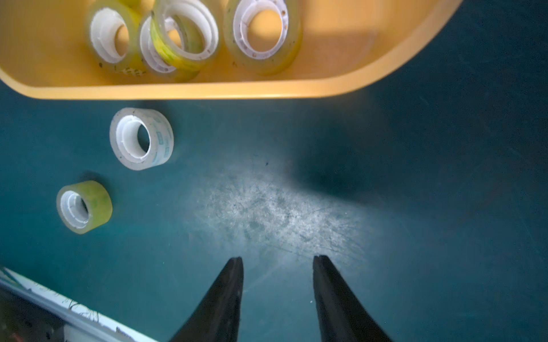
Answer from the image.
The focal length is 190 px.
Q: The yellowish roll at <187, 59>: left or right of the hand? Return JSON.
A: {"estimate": "left"}
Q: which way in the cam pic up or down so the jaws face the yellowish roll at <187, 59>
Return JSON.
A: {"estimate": "up"}
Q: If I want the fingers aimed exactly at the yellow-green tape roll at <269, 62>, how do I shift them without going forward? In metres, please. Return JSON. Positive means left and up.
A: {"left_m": 0.003, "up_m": 0.089}
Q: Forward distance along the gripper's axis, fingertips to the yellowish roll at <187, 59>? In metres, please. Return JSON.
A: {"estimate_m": 0.081}
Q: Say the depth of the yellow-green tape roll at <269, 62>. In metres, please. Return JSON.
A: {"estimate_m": 0.125}
